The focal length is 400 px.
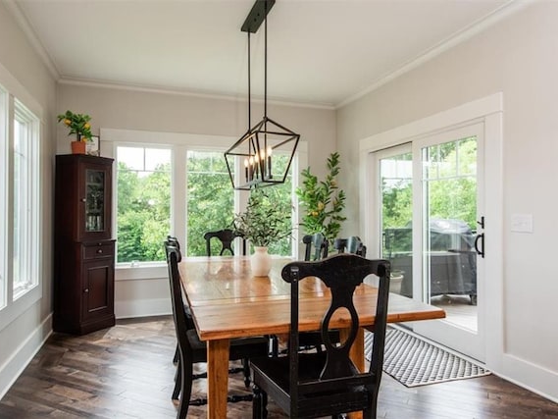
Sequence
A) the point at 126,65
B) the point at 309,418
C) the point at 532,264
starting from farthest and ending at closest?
the point at 126,65, the point at 532,264, the point at 309,418

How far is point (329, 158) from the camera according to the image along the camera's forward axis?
17.9ft

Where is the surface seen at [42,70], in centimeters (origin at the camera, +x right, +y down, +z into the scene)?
(-223, -131, 377)

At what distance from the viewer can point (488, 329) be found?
3039 millimetres

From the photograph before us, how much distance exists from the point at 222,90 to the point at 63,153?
1909 mm

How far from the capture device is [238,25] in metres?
3.15

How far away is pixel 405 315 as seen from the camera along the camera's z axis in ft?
5.87

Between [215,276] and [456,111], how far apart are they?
2389 mm

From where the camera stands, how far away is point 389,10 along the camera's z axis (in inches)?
114

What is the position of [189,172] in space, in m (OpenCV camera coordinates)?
(-1.10, -0.46, 4.92)

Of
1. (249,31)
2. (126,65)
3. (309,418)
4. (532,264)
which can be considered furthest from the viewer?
(126,65)

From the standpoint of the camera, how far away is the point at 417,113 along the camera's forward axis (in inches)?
151

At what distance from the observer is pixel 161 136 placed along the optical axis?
4.73 m

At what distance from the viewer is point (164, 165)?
4832mm

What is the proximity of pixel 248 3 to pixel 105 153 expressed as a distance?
261 cm

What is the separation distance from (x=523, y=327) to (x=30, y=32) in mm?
4382

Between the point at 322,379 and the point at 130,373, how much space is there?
1938 millimetres

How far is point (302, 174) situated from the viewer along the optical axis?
5.22 meters

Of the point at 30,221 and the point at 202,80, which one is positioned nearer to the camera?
the point at 30,221

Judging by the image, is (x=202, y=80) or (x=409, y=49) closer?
(x=409, y=49)

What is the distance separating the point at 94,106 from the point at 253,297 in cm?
353

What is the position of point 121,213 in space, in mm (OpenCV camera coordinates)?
(-1846, 46, 4673)

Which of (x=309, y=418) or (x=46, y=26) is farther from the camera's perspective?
(x=46, y=26)
